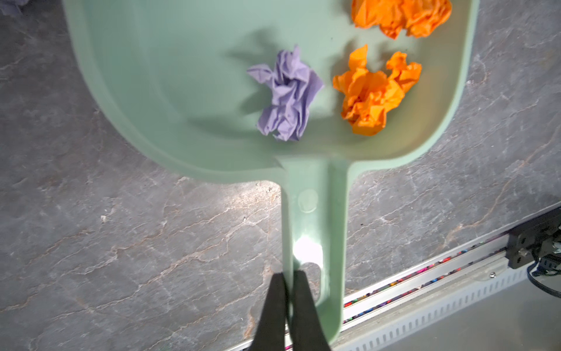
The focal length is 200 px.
Comparing the surface at [155, 279] and the dustpan located at [182, 91], the more distant object is the surface at [155, 279].
In terms of distance to the camera, between the surface at [222, 189] and the surface at [513, 185] the larger belongs to the surface at [513, 185].
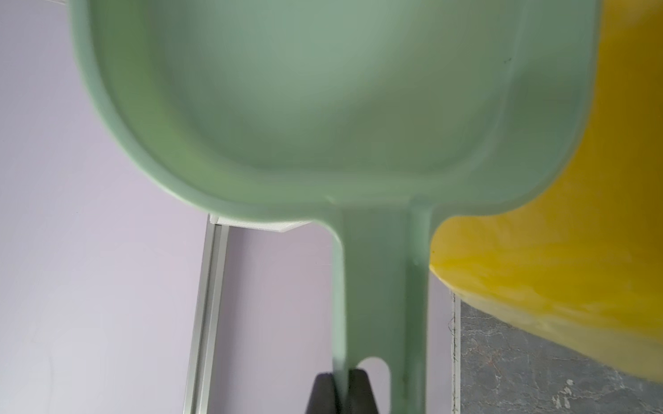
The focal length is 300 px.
Comparing the surface at [276, 316] and the surface at [562, 68], the more distant object is the surface at [276, 316].
In terms of distance to the camera, between the surface at [3, 297] and the surface at [274, 85] the larger belongs to the surface at [3, 297].
